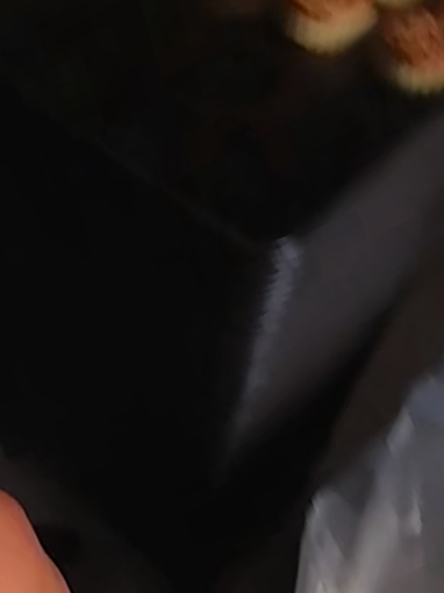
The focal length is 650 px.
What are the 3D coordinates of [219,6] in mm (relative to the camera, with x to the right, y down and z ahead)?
(-4, -266, 653)

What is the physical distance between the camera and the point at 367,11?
56.4 centimetres

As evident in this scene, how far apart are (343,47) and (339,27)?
1.5 centimetres

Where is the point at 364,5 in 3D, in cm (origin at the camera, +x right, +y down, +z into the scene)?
(11.3, -22.9, 56.5)

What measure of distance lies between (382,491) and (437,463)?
0.068 metres

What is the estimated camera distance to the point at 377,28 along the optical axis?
0.555 m

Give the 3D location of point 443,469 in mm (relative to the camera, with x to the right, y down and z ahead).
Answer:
(226, 178, 655)

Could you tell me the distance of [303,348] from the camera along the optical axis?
0.913 metres

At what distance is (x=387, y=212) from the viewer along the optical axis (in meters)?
0.790

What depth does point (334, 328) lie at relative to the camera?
90.5cm

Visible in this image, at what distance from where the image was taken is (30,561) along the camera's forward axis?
283 millimetres

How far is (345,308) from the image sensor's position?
0.884m

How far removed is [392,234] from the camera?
0.825 meters

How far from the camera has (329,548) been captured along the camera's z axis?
1.893ft
